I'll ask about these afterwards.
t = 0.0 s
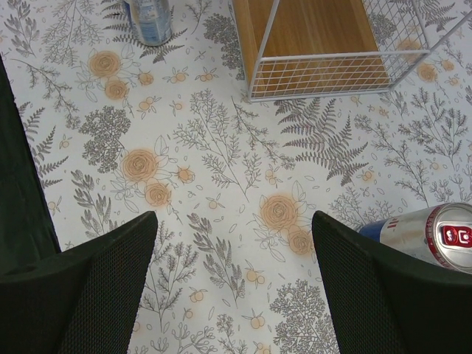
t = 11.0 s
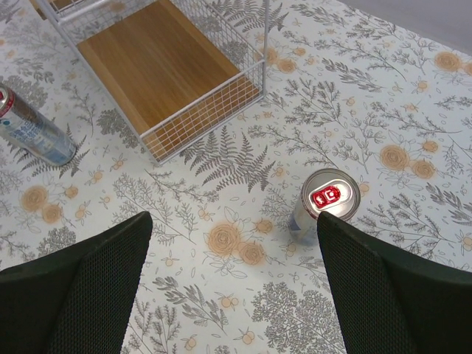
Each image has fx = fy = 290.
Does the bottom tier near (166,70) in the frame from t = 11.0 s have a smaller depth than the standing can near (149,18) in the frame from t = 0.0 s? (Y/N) N
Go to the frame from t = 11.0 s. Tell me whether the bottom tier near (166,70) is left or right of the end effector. left
